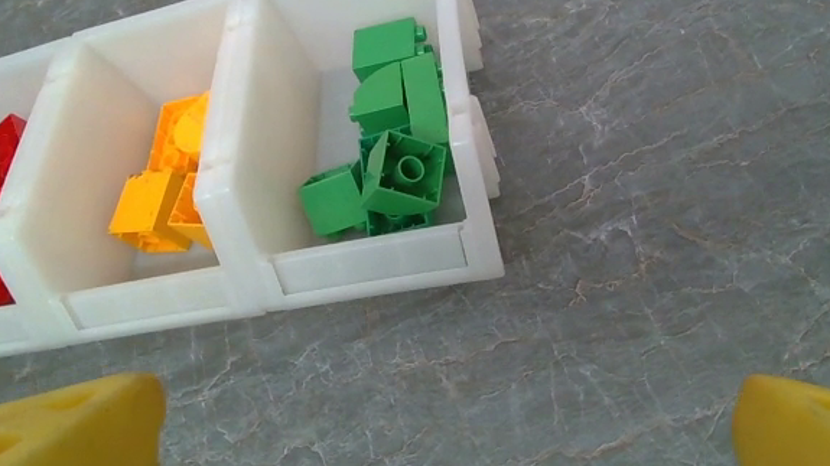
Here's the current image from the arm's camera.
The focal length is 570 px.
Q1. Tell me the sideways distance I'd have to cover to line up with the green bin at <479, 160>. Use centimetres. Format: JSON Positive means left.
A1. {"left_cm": -1.3}

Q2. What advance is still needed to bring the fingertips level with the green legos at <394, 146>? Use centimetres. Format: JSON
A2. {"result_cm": 18.8}

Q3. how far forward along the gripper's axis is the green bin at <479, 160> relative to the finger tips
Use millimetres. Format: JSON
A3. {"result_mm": 149}

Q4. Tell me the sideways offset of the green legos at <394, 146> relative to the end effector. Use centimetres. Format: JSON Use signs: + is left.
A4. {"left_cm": 2.7}

